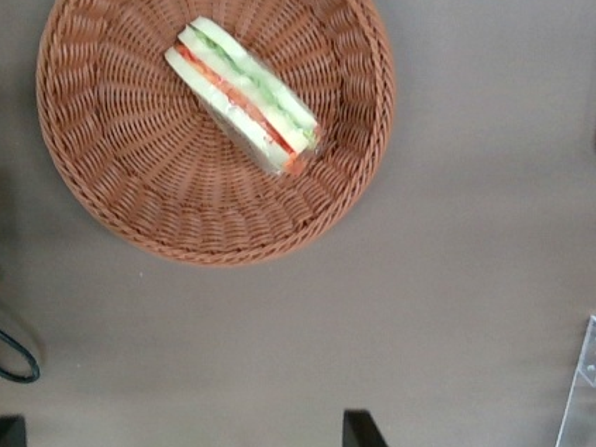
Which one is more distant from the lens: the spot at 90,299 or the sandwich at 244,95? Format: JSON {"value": "spot at 90,299"}
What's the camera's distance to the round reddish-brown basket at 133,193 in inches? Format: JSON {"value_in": 19.6}
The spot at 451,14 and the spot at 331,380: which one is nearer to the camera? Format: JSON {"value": "spot at 451,14"}
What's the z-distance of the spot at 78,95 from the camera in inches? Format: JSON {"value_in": 17.9}
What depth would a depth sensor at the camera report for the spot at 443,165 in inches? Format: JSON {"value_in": 21.6}
